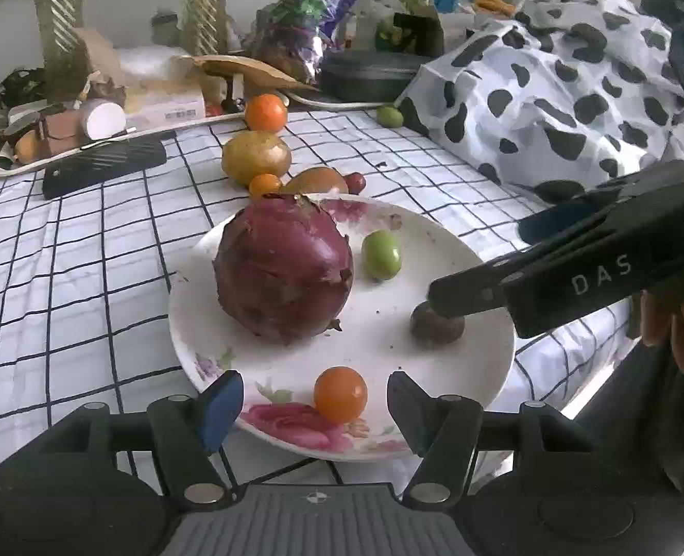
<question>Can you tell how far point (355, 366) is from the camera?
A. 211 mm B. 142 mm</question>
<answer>A</answer>
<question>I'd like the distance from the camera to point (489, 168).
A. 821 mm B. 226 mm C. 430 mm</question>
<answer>C</answer>
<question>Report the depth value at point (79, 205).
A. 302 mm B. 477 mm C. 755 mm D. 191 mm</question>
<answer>A</answer>
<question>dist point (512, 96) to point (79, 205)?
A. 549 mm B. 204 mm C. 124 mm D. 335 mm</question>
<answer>A</answer>
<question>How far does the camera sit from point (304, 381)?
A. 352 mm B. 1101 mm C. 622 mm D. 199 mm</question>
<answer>D</answer>
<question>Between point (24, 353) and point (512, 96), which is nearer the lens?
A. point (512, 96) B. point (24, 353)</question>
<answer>B</answer>
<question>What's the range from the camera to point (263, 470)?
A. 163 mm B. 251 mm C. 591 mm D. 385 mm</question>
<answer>A</answer>
